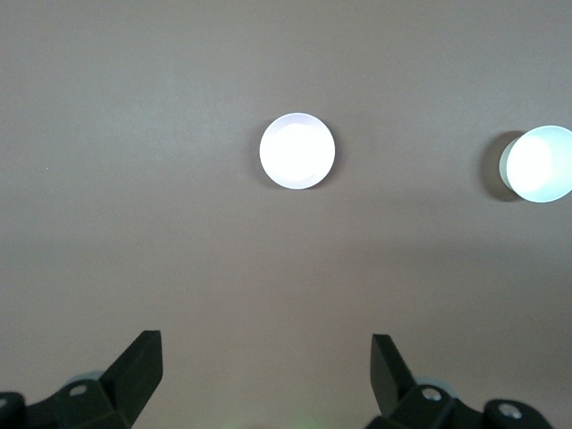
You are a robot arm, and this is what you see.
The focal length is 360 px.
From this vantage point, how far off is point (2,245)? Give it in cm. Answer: 65.8 centimetres
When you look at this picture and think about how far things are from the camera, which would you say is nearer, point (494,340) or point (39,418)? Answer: Point (39,418)
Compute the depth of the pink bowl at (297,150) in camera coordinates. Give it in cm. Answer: 59.8 centimetres
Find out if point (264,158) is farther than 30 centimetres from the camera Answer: Yep
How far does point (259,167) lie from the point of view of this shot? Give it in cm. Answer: 61.8 centimetres
